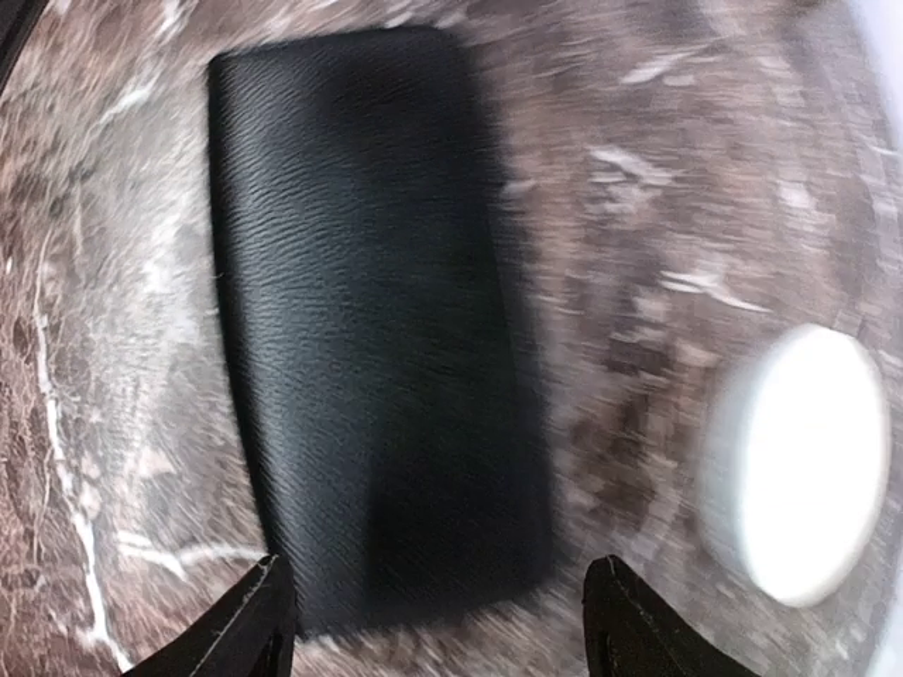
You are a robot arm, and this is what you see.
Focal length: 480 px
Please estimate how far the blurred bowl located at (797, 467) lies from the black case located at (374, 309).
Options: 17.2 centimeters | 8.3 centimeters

17.2 centimeters

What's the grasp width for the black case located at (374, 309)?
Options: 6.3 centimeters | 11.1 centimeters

11.1 centimeters

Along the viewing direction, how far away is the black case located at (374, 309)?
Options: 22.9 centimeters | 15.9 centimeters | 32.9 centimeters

15.9 centimeters

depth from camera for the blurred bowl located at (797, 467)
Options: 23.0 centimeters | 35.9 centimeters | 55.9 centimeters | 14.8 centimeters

14.8 centimeters

